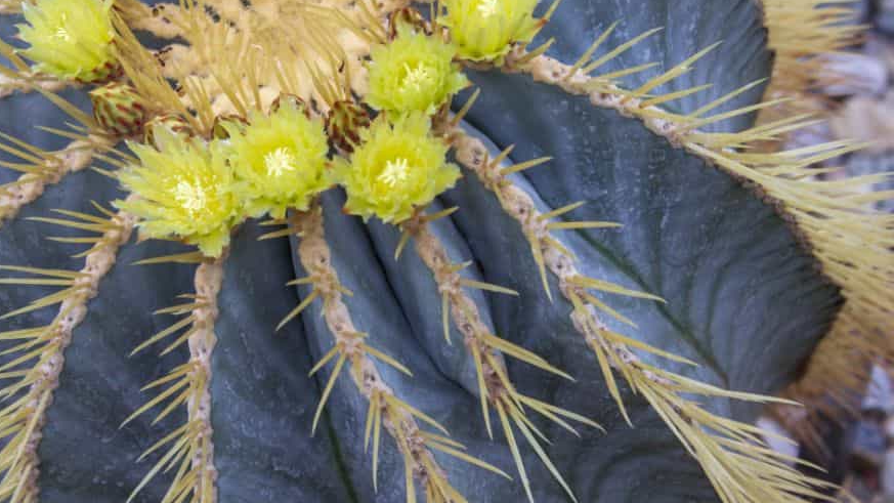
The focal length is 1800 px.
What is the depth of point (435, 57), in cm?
53.7
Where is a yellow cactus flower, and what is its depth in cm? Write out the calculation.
Pixel: (182, 192)
Endpoints: (137, 143), (228, 240)
Size in pixels = √((228 - 137)² + (240 - 143)²) = 133 px
True size ≈ 3.9 cm
Depth = focal length · true size / size in pixels = 1800 · 3.9 / 133 = 52.8 cm
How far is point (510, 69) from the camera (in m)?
0.549
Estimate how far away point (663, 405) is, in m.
0.533
